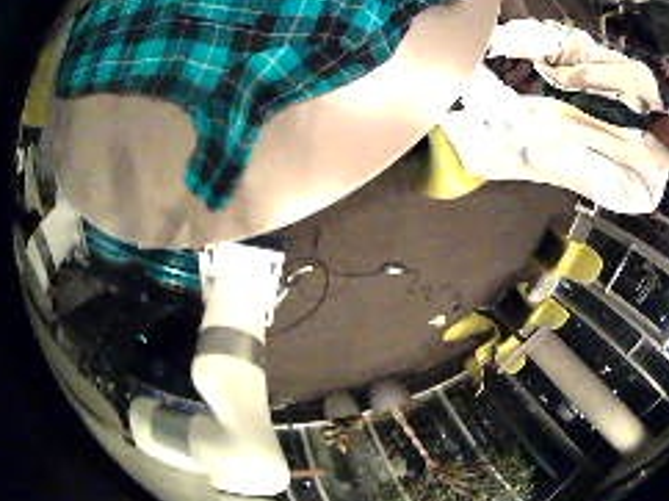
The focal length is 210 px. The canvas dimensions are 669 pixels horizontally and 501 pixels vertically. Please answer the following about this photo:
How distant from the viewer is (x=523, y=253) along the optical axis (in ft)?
5.64

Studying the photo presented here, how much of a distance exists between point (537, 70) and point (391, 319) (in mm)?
1881

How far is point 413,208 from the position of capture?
45.49 inches

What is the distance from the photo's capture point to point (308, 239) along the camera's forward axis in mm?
1176

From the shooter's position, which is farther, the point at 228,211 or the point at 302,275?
the point at 302,275

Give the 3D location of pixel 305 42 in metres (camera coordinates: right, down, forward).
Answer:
(-0.040, -0.185, 0.133)

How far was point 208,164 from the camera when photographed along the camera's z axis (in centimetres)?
19.0

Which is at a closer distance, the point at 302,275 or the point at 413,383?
the point at 302,275

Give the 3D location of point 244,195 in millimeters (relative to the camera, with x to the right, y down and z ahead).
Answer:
(-105, -58, 231)

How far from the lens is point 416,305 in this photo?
5.681ft

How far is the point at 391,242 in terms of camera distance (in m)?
1.27

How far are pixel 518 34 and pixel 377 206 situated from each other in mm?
984

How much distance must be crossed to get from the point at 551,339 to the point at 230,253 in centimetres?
390.2

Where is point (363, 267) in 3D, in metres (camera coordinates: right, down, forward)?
(0.182, 0.110, 1.356)

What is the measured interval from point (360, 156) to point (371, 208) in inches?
36.27

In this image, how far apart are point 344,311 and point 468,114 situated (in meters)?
1.49

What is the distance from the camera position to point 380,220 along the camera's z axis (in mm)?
1165

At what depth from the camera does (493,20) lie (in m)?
0.11

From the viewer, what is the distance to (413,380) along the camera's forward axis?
2.96 meters

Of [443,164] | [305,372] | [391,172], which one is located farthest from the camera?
[305,372]

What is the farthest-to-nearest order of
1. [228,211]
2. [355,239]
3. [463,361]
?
[463,361] > [355,239] > [228,211]

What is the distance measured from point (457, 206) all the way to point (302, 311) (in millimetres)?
1300
